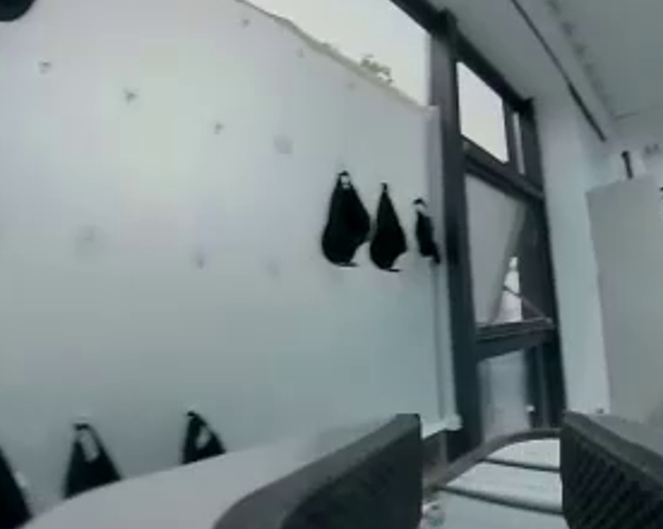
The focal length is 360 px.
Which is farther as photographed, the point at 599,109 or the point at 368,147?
the point at 599,109

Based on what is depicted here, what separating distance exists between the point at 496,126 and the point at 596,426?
220.7 cm

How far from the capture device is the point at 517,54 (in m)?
1.647

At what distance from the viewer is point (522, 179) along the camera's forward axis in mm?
1714

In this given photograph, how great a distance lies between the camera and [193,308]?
2.606 feet

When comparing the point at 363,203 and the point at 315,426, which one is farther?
the point at 363,203

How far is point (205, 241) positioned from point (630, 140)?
3275 millimetres

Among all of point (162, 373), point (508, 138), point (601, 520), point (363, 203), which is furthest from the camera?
point (508, 138)

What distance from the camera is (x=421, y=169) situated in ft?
4.264

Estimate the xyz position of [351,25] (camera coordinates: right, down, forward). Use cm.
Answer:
(1.5, -85.2, 119.6)

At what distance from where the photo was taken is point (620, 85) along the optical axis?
1.932 meters

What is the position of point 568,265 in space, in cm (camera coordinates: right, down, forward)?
(125.5, 2.5, 168.0)

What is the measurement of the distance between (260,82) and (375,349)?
31.15 inches

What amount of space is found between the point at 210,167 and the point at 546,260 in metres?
1.725

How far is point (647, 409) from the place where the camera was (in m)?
1.256

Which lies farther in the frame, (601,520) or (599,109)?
(599,109)

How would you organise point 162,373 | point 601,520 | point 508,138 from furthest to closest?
point 508,138 > point 162,373 > point 601,520

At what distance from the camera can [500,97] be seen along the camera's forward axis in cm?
188.5

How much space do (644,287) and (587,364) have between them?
516 millimetres

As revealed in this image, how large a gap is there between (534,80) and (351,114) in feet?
4.881

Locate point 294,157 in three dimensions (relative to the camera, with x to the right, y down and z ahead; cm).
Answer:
(-10.7, -27.8, 98.5)

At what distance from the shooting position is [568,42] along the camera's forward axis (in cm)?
166.6

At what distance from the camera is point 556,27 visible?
156.0 cm
